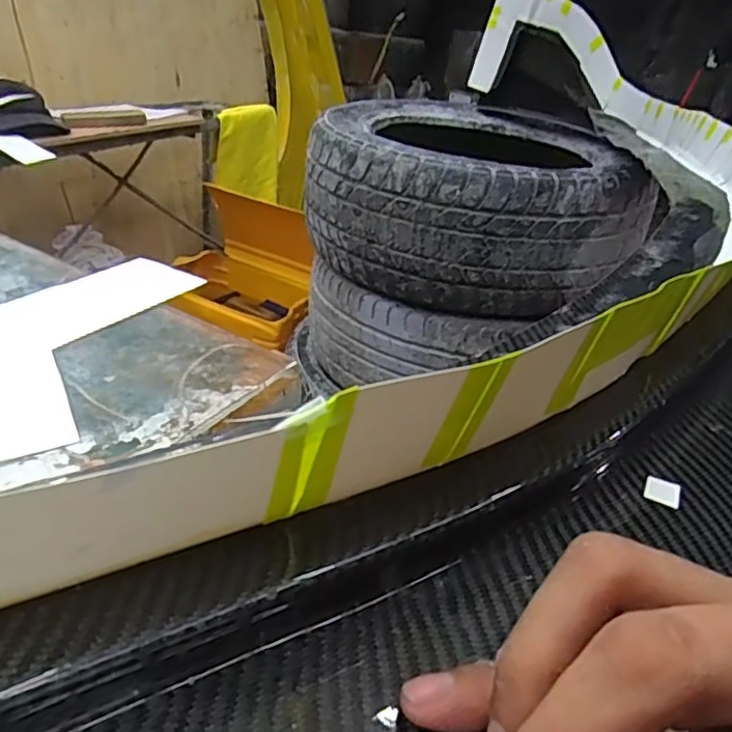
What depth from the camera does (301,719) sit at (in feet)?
1.195

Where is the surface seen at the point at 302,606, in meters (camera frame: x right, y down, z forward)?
(-0.038, 0.143, 0.383)

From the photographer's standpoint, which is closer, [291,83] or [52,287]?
[52,287]

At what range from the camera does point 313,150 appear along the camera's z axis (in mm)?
1085

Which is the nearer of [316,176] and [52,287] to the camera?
[52,287]

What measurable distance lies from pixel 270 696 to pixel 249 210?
1.461 meters

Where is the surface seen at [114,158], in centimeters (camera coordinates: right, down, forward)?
(-64.6, -53.4, 165.4)

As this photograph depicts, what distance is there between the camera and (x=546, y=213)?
91.7cm

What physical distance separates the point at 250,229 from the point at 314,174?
26.19 inches

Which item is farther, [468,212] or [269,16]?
[269,16]

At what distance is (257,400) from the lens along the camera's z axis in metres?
0.319

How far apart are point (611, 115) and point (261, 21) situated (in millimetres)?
1451

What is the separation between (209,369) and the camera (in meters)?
0.330

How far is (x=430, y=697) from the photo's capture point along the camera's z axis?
14.9 cm

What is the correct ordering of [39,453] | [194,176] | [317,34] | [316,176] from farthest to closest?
1. [317,34]
2. [194,176]
3. [316,176]
4. [39,453]

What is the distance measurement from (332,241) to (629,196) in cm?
46.7

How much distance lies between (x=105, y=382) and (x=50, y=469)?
64mm

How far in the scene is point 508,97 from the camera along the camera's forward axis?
136.3cm

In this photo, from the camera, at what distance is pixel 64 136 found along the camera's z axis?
1.277 meters

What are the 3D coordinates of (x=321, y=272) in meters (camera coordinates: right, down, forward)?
(-0.082, -0.175, 1.198)

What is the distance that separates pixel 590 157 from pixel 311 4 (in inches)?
57.33

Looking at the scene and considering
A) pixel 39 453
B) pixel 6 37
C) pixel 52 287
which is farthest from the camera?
pixel 6 37

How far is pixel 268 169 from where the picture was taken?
5.749 ft
